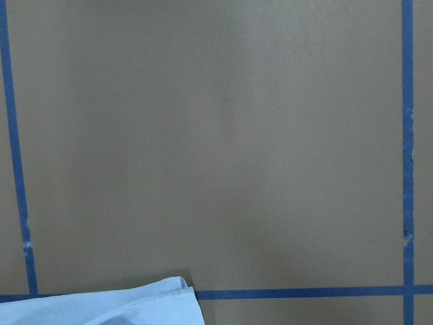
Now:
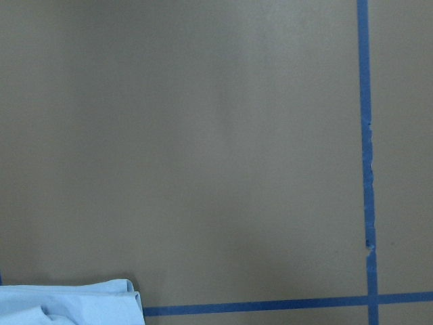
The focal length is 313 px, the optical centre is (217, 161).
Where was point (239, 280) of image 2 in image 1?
[273, 267]
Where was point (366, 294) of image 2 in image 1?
[402, 284]
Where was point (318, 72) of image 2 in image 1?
[360, 59]
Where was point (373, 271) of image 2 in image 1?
[409, 261]
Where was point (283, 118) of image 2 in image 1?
[323, 105]
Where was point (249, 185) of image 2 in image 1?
[286, 172]
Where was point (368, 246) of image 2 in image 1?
[406, 235]
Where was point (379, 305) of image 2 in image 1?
[415, 295]
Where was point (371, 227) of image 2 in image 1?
[409, 216]
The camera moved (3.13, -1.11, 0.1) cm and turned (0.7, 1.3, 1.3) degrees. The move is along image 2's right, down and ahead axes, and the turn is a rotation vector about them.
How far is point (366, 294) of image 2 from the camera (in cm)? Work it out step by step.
In image 1: (402, 284)
Lens distortion: small
Corrected for the turn = (402, 284) rotated by (-0.7, -1.3, -1.3) degrees = (396, 283)
Parallax in x = 396 − 366 = 30 px
Pixels from centre = 396 − 217 = 179 px
Depth = (focal length × move right − pixels from centre × move ahead) ÷ parallax = (313 × 3.13 − 179 × 0.1) ÷ 30 = (979.69 − 17.9) ÷ 30 = 961.79 ÷ 30 = 32.1 cm
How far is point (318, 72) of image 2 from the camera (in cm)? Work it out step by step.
In image 1: (360, 59)
Lens distortion: small
Corrected for the turn = (360, 59) rotated by (-0.7, -1.3, -1.3) degrees = (349, 61)
Parallax in x = 349 − 318 = 31 px
Pixels from centre = 349 − 217 = 132 px
Depth = (focal length × move right − pixels from centre × move ahead) ÷ parallax = (313 × 3.13 − 132 × 0.1) ÷ 31 = (979.69 − 13.2) ÷ 31 = 966.49 ÷ 31 = 31.2 cm
